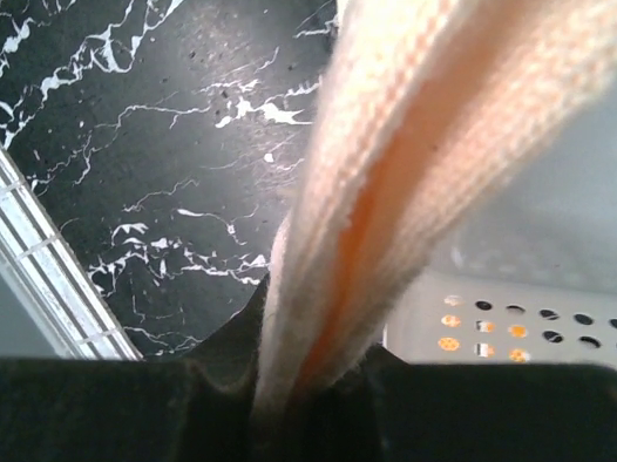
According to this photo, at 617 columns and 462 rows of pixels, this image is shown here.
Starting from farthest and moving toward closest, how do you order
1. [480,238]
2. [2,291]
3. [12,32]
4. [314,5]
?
1. [2,291]
2. [12,32]
3. [480,238]
4. [314,5]

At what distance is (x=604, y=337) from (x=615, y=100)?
0.105 meters

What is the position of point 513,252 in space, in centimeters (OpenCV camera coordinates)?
(10.4, 1.1, 23.4)

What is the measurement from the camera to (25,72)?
11.47 inches

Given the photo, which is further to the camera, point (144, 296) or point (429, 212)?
point (144, 296)

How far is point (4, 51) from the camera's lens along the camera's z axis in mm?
289

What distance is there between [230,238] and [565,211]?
0.189 m

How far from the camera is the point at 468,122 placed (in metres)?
0.067

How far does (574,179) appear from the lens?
21.0 centimetres

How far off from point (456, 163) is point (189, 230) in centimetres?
25.7

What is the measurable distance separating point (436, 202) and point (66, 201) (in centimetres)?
32.7

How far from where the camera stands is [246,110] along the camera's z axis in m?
0.252

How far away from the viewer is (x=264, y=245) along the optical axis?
28.9cm

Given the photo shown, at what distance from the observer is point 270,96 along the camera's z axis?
244mm

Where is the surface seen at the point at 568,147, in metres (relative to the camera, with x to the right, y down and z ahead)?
(0.116, -0.038, 0.205)

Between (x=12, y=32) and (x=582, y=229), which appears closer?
(x=582, y=229)

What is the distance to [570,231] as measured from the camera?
22.0 cm
